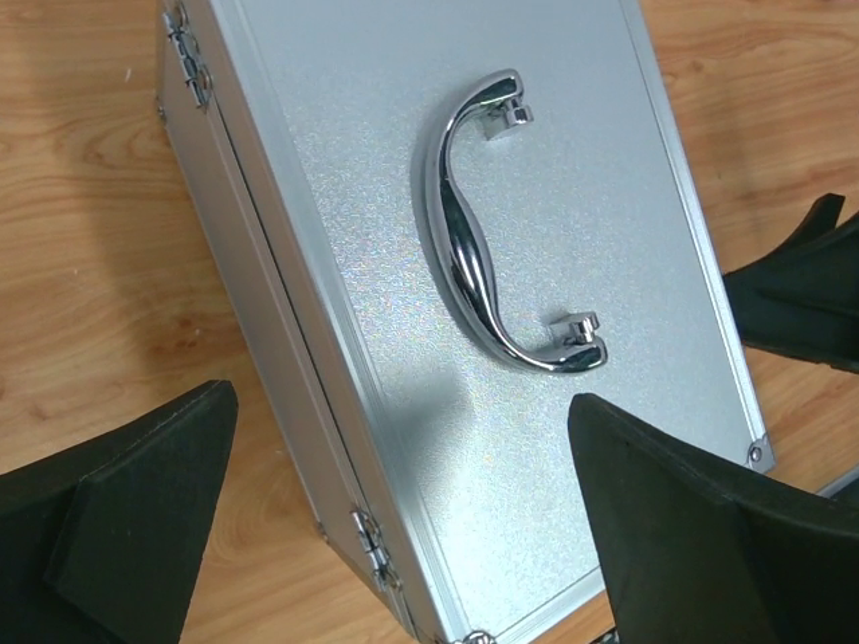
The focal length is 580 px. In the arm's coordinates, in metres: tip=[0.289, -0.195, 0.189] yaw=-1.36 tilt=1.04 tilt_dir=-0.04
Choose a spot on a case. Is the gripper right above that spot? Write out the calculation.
Case: pixel (469, 269)
Spot straight below the gripper: (375, 398)
Error right in the image: about 0.025 m
Error up in the image: about 0.039 m
Image right, in the arm's axes = (cos(yaw), sin(yaw)) = (cos(-1.36), sin(-1.36)) = (0.209, -0.978)
Image up, in the arm's axes = (-sin(yaw), cos(yaw)) = (0.978, 0.209)
Move = error right * image right + error up * image up = 0.025 * (0.209, -0.978) + 0.039 * (0.978, 0.209) = (0.043, -0.016) m
New position = tip + move = (0.289, -0.195) + (0.043, -0.016) = (0.332, -0.211) m
Length of the move = sqrt(0.043^2 + (-0.016)^2) = 0.046 m
Lined up (within 0.02 m)? 0.046 >= 0.02, so no
